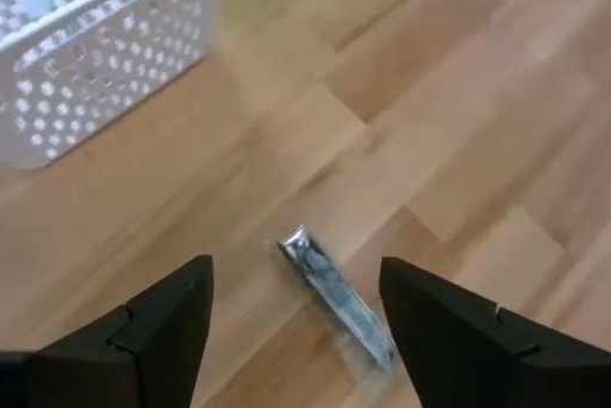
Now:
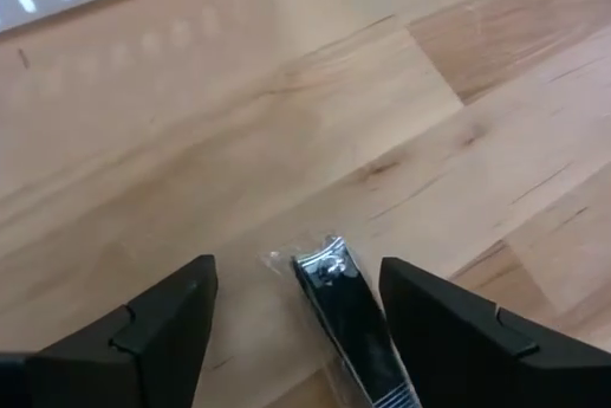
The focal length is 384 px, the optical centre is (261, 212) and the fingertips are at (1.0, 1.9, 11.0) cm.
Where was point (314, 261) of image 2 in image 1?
[290, 241]
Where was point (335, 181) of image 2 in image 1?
[295, 190]
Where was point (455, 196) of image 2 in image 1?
[369, 185]
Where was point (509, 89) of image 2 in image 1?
[395, 108]
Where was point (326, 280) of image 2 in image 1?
[299, 251]
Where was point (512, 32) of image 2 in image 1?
[389, 69]
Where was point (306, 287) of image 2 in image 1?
[288, 258]
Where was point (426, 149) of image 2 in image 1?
[347, 159]
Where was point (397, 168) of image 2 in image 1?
[331, 176]
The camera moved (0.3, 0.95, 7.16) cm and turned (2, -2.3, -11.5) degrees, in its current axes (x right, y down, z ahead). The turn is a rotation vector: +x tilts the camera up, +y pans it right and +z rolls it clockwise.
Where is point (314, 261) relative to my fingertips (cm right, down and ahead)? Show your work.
Match in image 1: (290, 241)
Lens distortion: small
With the camera's turn undone = (290, 241) rotated by (-2, 2.3, 11.5) degrees = (298, 261)
Parallax in x = 298 - 314 = -16 px
Pixels from centre = 298 - 261 = 37 px
Depth = (focal length * move right - pixels from centre * move ahead) / parallax = (384 * 0.3 - 37 * 7.16) / (-16) = (115.2 - 264.92) / (-16) = -149.72 / (-16) = 9.4 cm
Right of the camera = (x - centre x) * depth / focal length = (314 - 261) * 9.4 / 384 = 1.3 cm
Down from the camera = (y - centre y) * depth / focal length = (261 - 212) * 9.4 / 384 = 1.2 cm
Offset = (right, down, depth) - fingertips = (1.3, 1.2, 9.4) - (1.0, 1.9, 11.0) = (0.3, -0.7, -1.6) cm
Would closing now pinch that exact spot? maybe
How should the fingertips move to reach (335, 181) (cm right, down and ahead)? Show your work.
Match in image 1: (295, 190)
Lens distortion: small
With the camera's turn undone = (295, 190) rotated by (-2, 2.3, 11.5) degrees = (313, 212)
Parallax in y = 212 - 181 = 31 px
Pixels from centre = 212 - 212 = 0 px
Depth = (focal length * move down - pixels from centre * move ahead) / parallax = (384 * 0.95 - 0 * 7.16) / 31 = (364.8 - 0) / 31 = 364.8 / 31 = 11.8 cm
Right of the camera = (x - centre x) * depth / focal length = (335 - 261) * 11.8 / 384 = 2.3 cm
Down from the camera = (y - centre y) * depth / focal length = (181 - 212) * 11.8 / 384 = -1.0 cm
Offset = (right, down, depth) - fingertips = (2.3, -1.0, 11.8) - (1.0, 1.9, 11.0) = (1.3, -2.9, 0.8) cm
Would closing now pinch that exact spot? no
